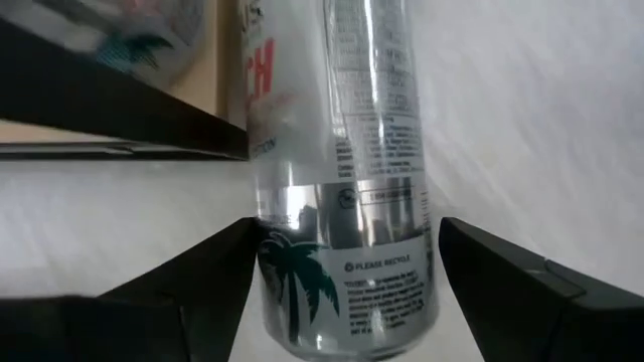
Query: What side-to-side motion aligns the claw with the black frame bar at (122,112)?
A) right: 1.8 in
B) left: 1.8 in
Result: B) left: 1.8 in
